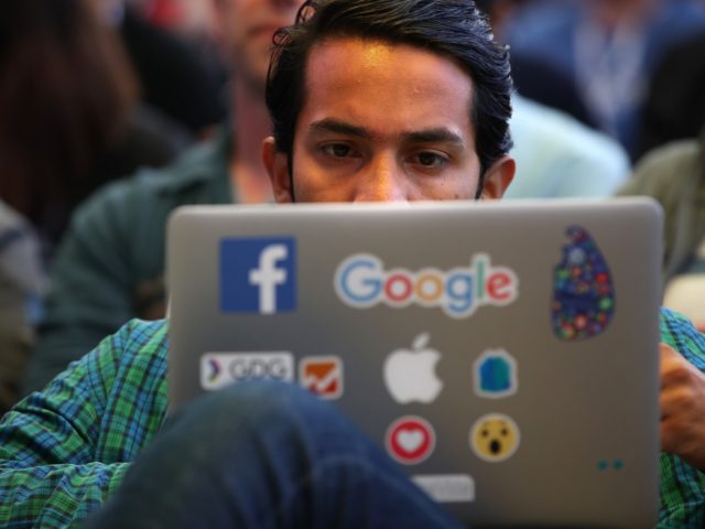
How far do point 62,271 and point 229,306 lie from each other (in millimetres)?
3676

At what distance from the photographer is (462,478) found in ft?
10.1

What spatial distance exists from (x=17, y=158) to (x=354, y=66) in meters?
3.98

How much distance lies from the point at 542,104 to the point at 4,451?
5832mm

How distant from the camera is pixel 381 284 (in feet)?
9.88

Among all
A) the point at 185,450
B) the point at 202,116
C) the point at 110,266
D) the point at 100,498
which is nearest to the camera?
the point at 185,450

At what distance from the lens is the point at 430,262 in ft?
9.84

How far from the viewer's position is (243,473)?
2832 mm

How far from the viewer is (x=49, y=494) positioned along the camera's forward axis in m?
3.51

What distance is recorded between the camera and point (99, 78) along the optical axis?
26.5ft

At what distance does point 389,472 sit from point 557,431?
0.70 ft

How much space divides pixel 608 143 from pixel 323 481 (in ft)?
16.6

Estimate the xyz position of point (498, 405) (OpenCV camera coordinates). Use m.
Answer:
(0.16, 0.15, 3.04)

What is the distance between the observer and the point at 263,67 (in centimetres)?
689

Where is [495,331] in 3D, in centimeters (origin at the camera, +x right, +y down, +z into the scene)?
(15, 7, 304)

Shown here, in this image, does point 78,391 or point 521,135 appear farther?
point 521,135

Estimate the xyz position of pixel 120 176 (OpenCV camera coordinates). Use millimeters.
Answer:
(-648, -245, 8000)

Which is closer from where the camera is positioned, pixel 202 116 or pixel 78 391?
pixel 78 391

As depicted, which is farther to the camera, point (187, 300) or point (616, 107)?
point (616, 107)

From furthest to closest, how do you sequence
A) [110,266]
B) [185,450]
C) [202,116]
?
[202,116] → [110,266] → [185,450]

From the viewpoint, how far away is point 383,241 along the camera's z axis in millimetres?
3006

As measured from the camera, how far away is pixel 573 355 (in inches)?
120

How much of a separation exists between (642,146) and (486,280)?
6406 millimetres
